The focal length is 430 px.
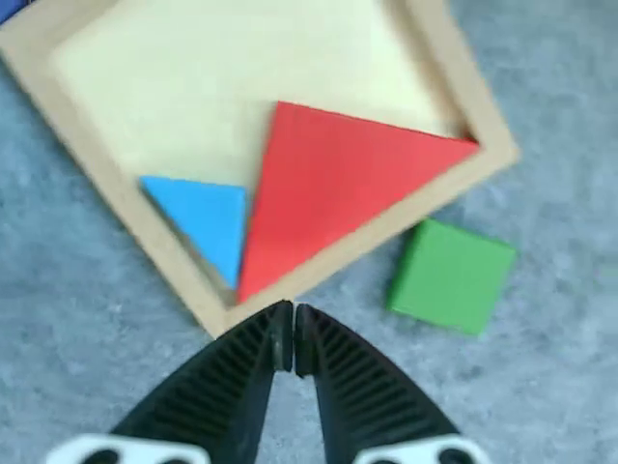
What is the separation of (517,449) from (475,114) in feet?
0.439

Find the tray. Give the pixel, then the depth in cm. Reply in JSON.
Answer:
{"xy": [242, 77], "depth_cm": 14.2}

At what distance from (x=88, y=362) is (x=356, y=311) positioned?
3.95 inches

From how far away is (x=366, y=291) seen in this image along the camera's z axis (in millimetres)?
161

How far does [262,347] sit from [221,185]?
62mm

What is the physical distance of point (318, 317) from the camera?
0.386ft

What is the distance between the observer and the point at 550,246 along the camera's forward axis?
0.161m

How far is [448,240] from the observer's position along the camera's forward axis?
149mm

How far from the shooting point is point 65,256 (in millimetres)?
153

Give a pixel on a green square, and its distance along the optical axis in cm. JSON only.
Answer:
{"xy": [452, 275], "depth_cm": 15.2}

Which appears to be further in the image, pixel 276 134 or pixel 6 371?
pixel 6 371

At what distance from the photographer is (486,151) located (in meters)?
0.144

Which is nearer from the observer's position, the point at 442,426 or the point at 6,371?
the point at 442,426

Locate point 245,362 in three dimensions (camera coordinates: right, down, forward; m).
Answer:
(-0.017, 0.030, 0.099)

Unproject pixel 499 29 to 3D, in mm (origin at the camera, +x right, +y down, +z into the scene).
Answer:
(60, -68, 146)

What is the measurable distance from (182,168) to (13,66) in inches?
2.25

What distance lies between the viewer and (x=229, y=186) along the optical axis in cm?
14.4

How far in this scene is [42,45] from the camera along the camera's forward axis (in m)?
0.132

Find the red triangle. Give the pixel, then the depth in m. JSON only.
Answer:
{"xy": [339, 184], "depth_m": 0.143}

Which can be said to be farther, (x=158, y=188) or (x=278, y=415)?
(x=278, y=415)
